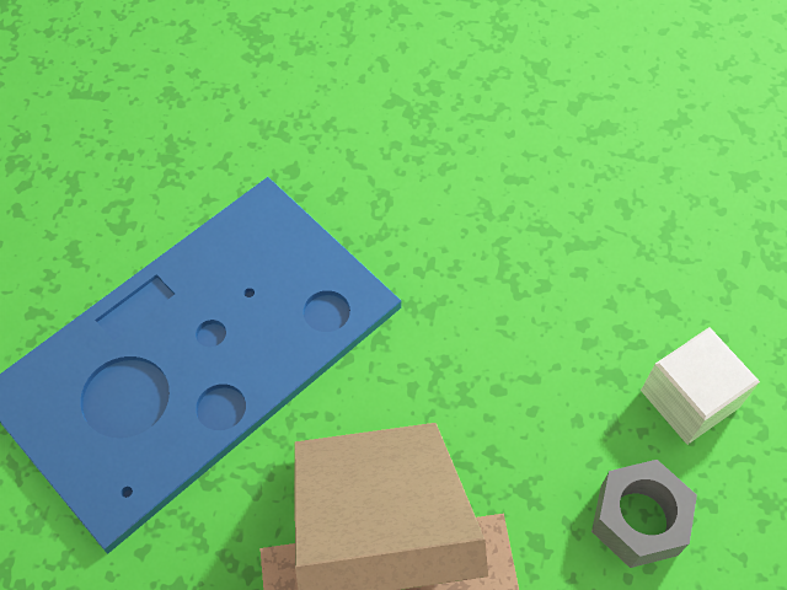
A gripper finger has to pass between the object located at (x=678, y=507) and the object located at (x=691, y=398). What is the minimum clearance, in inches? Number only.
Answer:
0.9
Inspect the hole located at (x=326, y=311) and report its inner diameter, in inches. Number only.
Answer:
0.9
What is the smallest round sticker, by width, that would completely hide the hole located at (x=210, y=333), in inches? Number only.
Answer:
0.6
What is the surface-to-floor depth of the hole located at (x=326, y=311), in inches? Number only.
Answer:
0.2
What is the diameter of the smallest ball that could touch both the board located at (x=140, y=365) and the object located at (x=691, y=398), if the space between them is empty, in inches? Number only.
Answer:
4.8
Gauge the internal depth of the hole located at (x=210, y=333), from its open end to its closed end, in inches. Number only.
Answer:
0.2
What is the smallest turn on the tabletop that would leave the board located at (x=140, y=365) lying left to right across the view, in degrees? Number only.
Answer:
43
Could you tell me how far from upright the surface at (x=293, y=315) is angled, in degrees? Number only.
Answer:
90
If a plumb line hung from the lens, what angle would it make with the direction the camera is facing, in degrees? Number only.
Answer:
28
